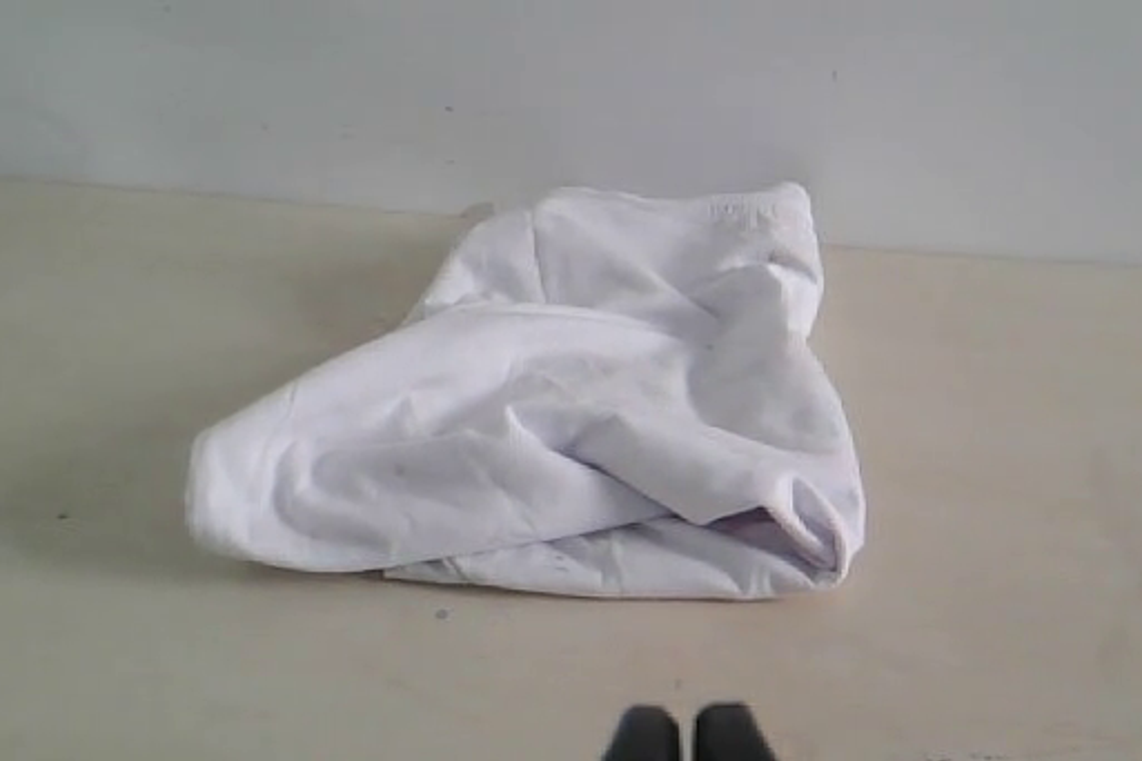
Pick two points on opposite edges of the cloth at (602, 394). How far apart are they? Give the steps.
Real size: about 22.7 cm
Edge pixels: (259, 402), (833, 390)
Size in pixels = sqrt((833 - 259)^2 + (402 - 390)^2) = 574 px
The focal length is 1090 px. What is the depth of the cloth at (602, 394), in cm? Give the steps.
Distance from the camera = focal length * real size / size in pixels = 1090 * 22.7 / 574 = 43.1 cm
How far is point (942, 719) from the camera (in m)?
0.357
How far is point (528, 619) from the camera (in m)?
0.394
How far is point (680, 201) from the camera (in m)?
0.605
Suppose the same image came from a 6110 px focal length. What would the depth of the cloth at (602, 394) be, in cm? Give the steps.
Distance from the camera = focal length * real size / size in pixels = 6110 * 22.7 / 574 = 241.6 cm
